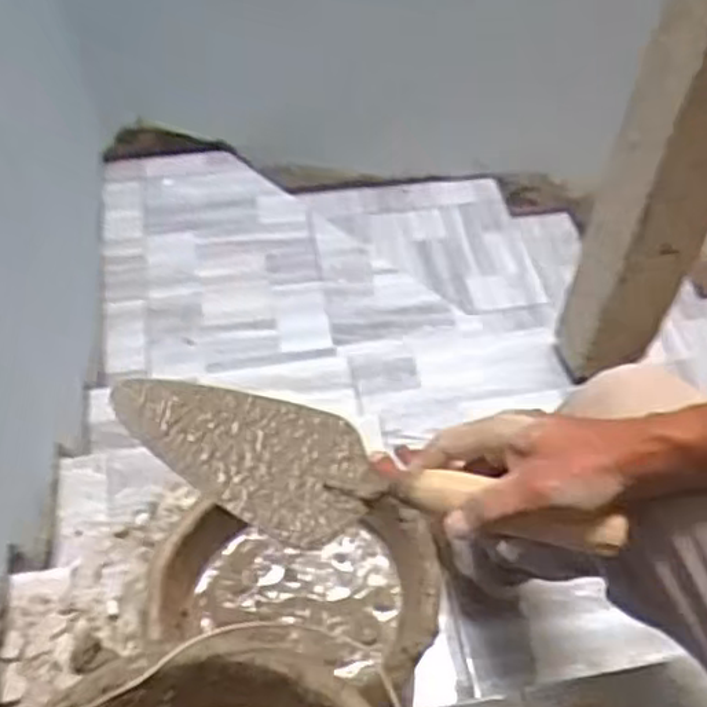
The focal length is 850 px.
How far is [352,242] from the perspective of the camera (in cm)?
209.0

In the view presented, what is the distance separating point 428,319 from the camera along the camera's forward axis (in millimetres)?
1939

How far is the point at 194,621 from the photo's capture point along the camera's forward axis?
789 millimetres

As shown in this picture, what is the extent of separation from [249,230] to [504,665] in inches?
54.08

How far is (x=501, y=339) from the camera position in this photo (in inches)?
63.30

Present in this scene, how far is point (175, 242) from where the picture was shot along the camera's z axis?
200.1 centimetres

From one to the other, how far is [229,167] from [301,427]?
1651 mm

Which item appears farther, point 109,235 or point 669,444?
point 109,235

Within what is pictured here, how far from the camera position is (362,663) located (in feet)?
2.484

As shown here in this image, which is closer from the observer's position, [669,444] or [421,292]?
[669,444]

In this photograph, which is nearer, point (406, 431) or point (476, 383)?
point (406, 431)

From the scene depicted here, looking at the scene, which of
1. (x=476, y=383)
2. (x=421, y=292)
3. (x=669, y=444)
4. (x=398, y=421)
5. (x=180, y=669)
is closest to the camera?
(x=669, y=444)

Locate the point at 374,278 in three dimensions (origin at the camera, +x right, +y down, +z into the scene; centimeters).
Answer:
(5.0, -17.6, 200.1)

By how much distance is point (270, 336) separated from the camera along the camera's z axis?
1.852m

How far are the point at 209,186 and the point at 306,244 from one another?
0.932 ft

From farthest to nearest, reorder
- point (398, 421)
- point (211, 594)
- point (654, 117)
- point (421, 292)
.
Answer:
point (421, 292) > point (398, 421) > point (654, 117) > point (211, 594)

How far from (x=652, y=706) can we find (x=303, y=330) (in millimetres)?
1301

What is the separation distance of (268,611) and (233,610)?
33mm

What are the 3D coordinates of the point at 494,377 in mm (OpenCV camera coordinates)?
(264, 45, 1586)

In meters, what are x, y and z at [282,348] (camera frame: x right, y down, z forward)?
(-0.152, -0.010, 1.836)

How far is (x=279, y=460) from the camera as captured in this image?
0.518 m

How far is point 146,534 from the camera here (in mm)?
1156

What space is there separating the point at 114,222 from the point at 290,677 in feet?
5.397
